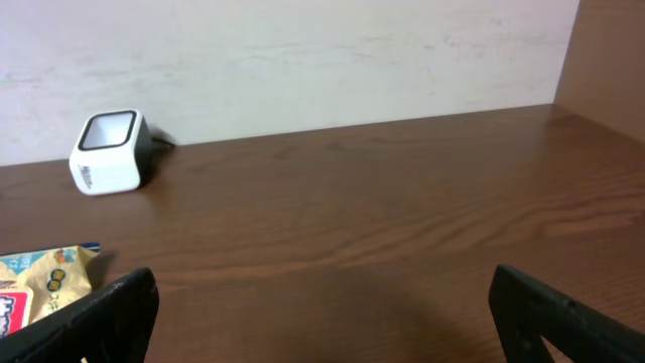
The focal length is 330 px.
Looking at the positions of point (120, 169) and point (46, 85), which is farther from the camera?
point (46, 85)

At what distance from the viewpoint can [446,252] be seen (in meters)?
0.33

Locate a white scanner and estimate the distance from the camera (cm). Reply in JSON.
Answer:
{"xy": [109, 151], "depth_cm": 44.2}

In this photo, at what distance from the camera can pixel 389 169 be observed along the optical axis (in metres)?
0.47

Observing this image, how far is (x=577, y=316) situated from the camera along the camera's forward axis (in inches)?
2.60

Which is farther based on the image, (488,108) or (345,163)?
(488,108)

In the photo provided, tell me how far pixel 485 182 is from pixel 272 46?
0.38 meters

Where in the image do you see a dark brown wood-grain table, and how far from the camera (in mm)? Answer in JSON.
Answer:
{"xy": [404, 232], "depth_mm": 355}

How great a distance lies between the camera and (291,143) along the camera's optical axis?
0.56 metres

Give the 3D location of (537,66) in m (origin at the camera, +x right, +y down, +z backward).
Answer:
(0.392, -0.206, -0.583)

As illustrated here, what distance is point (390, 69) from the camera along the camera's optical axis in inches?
21.98

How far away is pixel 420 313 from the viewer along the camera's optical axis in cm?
27.0

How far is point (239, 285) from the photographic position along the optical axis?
1.012 feet

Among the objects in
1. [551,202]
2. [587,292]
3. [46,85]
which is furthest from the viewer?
[46,85]

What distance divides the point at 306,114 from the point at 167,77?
0.24 metres

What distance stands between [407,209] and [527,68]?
408mm

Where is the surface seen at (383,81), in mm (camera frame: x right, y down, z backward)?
(111, -172, -569)

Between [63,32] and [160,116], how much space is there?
17.3 centimetres

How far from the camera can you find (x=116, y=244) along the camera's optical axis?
37.2cm
